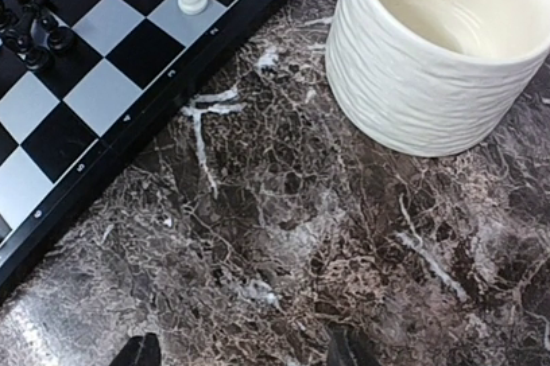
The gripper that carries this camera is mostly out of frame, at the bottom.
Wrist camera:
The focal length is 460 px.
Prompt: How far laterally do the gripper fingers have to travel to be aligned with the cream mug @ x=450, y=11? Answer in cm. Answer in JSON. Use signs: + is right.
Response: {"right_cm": 10.4}

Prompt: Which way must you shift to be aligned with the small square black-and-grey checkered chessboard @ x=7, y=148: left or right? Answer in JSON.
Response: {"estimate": "left"}

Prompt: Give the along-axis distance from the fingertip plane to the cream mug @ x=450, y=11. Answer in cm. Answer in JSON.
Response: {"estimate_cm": 15.4}

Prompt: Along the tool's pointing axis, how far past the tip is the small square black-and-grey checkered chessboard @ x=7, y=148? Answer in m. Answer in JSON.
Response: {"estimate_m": 0.132}

